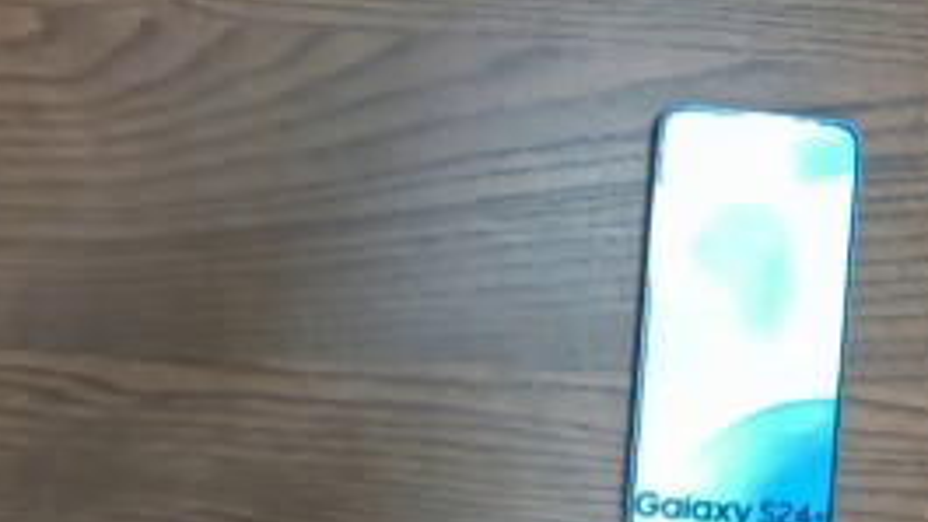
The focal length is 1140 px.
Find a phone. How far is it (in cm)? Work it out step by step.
Pixel: (751, 197)
Endpoints: (643, 322), (846, 339)
Size in the image = sqrt((846 - 643)**2 + (339 - 322)**2) = 204 px
Actual size ~ 7.4 cm
Distance from the camera = focal length * actual size / size in the image = 1140 * 7.4 / 204 = 41.4 cm
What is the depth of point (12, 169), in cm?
40.3
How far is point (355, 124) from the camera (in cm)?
41.2
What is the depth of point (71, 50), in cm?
40.5
